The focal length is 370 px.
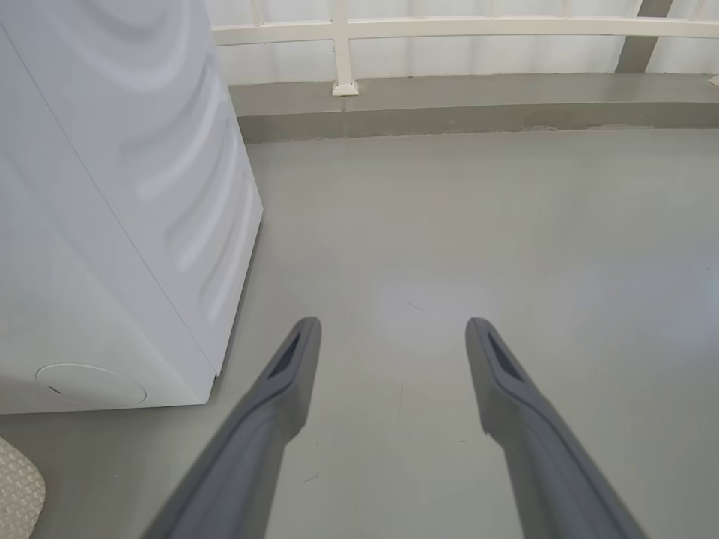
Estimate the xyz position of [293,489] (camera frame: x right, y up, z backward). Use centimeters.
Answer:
(-6.8, -22.7, -37.9)

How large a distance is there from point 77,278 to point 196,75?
292mm

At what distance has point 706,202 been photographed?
0.66 m

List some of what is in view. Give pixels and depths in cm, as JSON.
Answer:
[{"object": "raised curb", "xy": [501, 112], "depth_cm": 87.7}]

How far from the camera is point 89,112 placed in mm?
274

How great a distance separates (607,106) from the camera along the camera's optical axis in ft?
2.85

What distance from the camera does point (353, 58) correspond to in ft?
3.20

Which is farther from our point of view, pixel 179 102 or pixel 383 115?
pixel 383 115

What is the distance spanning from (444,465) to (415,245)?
350 millimetres

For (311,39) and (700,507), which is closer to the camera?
(700,507)

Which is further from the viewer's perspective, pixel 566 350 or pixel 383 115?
pixel 383 115

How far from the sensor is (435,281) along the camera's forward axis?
565 millimetres

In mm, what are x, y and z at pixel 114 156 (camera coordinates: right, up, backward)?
(-197, 91, -300)

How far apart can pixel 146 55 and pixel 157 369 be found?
0.998ft

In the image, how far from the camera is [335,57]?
85.5 centimetres

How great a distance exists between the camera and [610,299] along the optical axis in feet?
1.68

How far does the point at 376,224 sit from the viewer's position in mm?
676

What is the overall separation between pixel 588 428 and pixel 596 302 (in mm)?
203
